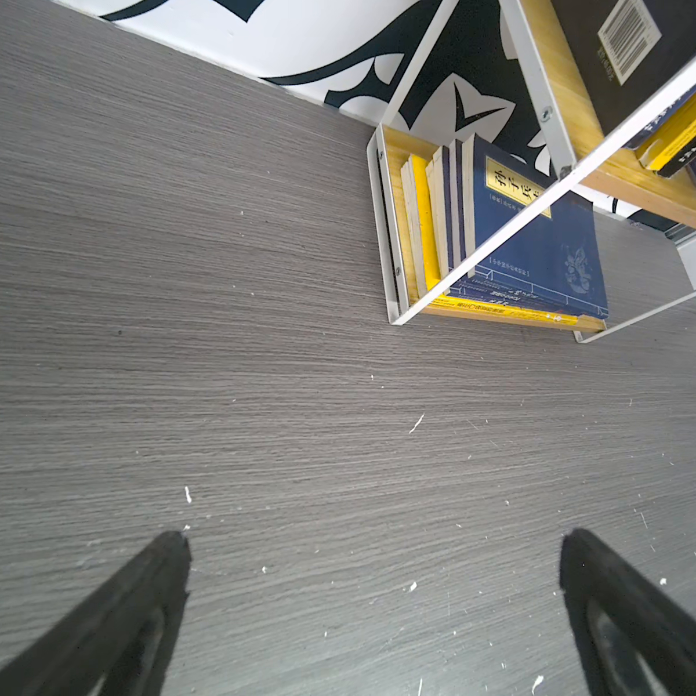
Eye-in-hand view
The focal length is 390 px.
**Please report the left/right offset of the yellow title label located at (506, 182) from the gripper.**
Right: 13.3cm.

**the move, not forward, that aims the claw at the white barcode sticker located at (630, 35)?**
Right: 14.4cm; up: 12.8cm.

**In the eye-in-hand camera, how far vertically is the yellow title label located at (506, 182) from the gripper's approach line?**
Up: 4.1cm.

